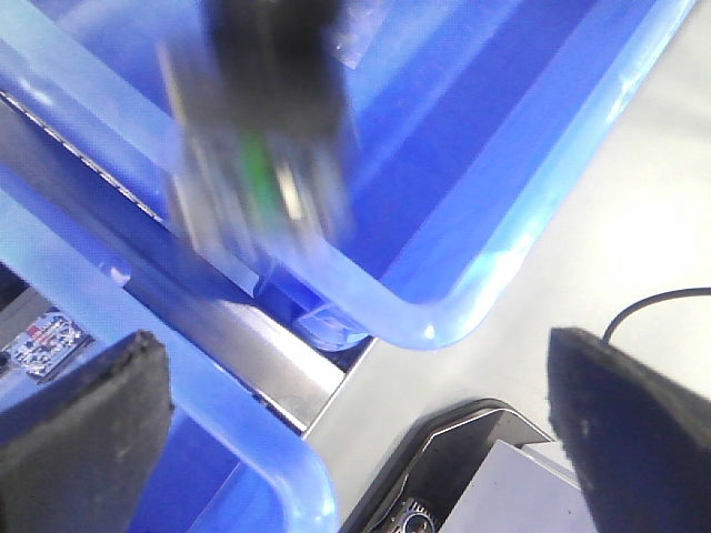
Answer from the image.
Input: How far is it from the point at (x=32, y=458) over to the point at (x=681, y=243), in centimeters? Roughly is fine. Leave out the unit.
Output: 143
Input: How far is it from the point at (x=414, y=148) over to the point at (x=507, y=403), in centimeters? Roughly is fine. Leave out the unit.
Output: 82
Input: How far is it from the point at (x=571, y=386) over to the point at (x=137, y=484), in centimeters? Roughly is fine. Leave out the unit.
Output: 8
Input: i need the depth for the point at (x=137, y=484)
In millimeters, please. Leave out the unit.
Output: 92
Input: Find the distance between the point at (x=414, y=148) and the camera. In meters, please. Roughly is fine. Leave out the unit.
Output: 0.38
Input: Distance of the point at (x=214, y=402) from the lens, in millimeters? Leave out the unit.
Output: 164
